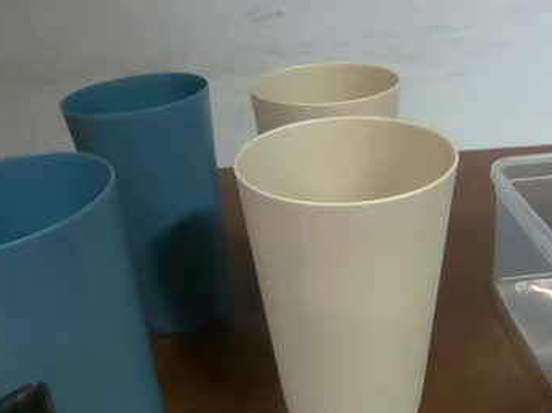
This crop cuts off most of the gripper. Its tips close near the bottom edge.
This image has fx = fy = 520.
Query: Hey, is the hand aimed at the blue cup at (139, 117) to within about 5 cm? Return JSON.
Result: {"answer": false}
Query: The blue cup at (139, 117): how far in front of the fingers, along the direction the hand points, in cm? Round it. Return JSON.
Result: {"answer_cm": 21}
